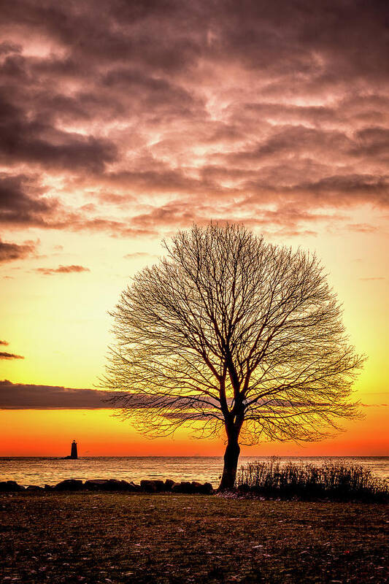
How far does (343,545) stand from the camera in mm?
10438

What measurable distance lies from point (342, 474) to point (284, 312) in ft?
28.7

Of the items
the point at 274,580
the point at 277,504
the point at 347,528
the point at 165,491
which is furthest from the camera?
the point at 165,491

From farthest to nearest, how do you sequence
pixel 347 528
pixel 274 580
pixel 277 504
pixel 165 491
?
pixel 165 491 > pixel 277 504 > pixel 347 528 > pixel 274 580

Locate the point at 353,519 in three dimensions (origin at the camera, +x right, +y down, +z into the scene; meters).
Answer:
(4.53, 6.47, 14.50)

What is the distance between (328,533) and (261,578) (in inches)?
181

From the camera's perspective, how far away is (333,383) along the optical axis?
26047 mm

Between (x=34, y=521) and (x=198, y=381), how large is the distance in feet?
44.6

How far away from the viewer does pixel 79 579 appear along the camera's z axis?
8.23 meters

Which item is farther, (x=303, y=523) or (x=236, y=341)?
(x=236, y=341)

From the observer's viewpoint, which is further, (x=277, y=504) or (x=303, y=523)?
(x=277, y=504)

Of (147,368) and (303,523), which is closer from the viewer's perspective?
(303,523)

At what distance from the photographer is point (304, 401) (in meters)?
26.3

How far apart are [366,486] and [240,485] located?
593 centimetres

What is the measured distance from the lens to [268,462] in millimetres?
25516

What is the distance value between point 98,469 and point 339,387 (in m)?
49.4

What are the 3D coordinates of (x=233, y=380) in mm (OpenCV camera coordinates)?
(1997, 4578, 26312)

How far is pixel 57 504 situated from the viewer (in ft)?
59.5

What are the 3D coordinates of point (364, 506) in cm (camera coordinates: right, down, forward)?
(602, 758, 1803)

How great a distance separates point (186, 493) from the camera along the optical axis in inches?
973

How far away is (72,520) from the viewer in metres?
14.4

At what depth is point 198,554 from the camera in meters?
9.82

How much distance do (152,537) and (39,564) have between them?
315 cm
